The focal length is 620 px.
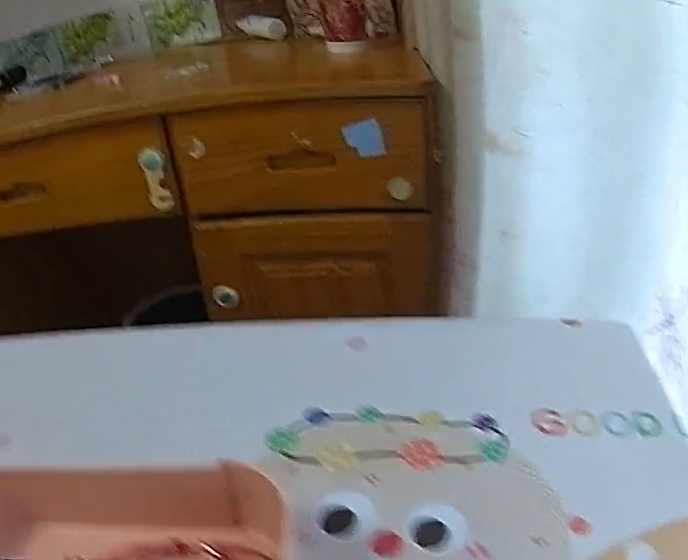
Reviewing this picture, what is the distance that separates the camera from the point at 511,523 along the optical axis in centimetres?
27.6

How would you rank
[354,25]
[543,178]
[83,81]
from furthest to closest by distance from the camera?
1. [83,81]
2. [354,25]
3. [543,178]

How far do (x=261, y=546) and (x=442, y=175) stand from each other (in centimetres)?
64.2

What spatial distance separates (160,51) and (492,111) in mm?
943

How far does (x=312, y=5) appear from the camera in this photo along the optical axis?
3.506ft

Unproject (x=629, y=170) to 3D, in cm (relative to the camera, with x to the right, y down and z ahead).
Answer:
(20.8, -8.8, 40.6)

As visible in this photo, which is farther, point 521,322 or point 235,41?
point 235,41

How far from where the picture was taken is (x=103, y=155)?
802mm

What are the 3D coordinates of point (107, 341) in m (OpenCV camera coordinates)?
(-0.169, 0.042, 0.415)

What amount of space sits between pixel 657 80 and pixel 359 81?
1.498 ft

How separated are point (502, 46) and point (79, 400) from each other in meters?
0.383

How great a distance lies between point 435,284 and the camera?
2.950 feet

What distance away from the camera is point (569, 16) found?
0.383 meters

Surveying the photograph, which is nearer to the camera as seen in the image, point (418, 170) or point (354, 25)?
point (418, 170)

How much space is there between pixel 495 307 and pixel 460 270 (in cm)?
19.4

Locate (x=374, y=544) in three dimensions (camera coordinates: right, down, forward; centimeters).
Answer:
(1.8, 12.1, 26.7)

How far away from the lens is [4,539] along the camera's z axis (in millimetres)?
259

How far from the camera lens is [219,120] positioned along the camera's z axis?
0.777m

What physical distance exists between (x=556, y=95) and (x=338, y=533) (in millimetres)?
331

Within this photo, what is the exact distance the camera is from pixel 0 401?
0.364 metres

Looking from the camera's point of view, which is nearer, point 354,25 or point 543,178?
point 543,178

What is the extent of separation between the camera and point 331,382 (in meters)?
0.368

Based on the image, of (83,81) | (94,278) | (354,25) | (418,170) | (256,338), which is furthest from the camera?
(94,278)
